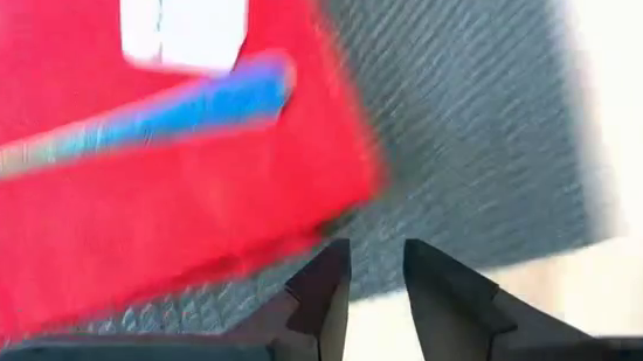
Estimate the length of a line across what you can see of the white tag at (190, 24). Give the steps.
Actual span ~ 4.2 cm
Edges: (121, 24), (244, 24)
Span in the image = 244 - 121 = 123 px
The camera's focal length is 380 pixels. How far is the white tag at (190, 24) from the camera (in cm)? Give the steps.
Distance from the camera = focal length * actual span / span in the image = 380 * 4.2 / 123 = 13.0 cm
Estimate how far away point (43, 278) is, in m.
0.125
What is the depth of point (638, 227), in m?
0.160
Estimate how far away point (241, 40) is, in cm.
13.4
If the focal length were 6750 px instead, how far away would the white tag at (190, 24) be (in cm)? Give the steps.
Distance from the camera = focal length * actual span / span in the image = 6750 * 4.2 / 123 = 230.5 cm
